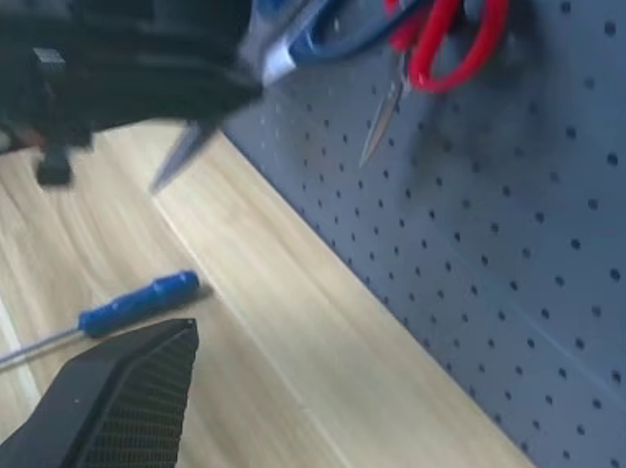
(1) When you look at this picture and think about how far things are from the camera, which would you say is nearer, point (618, 396) or point (405, 275)?
A) point (405, 275) B) point (618, 396)
Solution: B)
(2) Length of the straight line joining point (618, 396) and point (258, 222)?
A) 18 centimeters B) 31 centimeters
Solution: B)
(3) Could you work out the distance between point (401, 230) and point (409, 288)? (in cm) A rough figure will do.
Solution: 4 centimeters
(4) What's the distance to point (273, 324) from the camera position?
A) 27 centimeters B) 43 centimeters C) 69 centimeters D) 17 centimeters
Solution: B)
(5) From the camera, how far is point (409, 288)?
A) 27 centimeters B) 62 centimeters C) 41 centimeters D) 93 centimeters
Solution: C)
(6) Along the viewing direction, how far away is point (370, 435)?
A) 62 centimeters B) 36 centimeters
Solution: B)
(7) Depth to point (401, 230), please.
A) 40 centimeters B) 160 centimeters C) 80 centimeters
Solution: A)
(8) What distance separates point (258, 222) from the camera?
A) 52 centimeters B) 23 centimeters C) 78 centimeters D) 34 centimeters
Solution: A)
